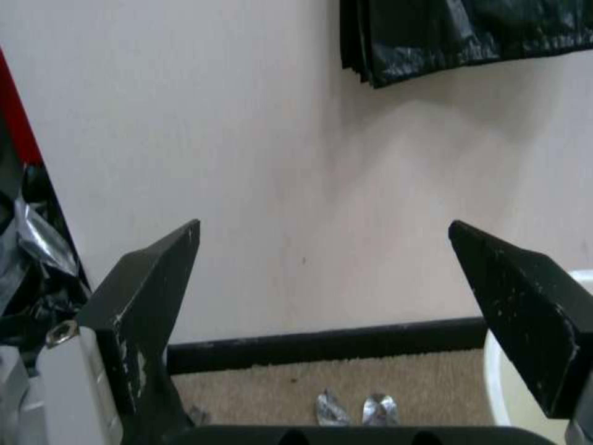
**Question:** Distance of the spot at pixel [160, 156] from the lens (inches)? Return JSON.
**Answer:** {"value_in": 16.6}

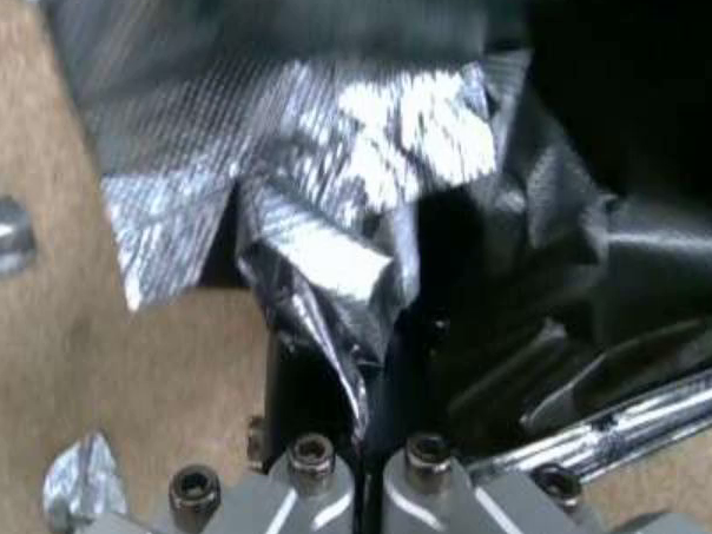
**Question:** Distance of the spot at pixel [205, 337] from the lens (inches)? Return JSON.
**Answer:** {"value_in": 13.9}

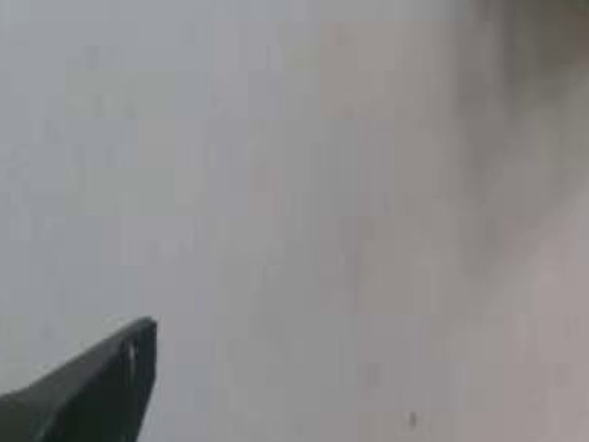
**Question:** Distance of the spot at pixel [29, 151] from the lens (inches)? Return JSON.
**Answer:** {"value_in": 17.7}

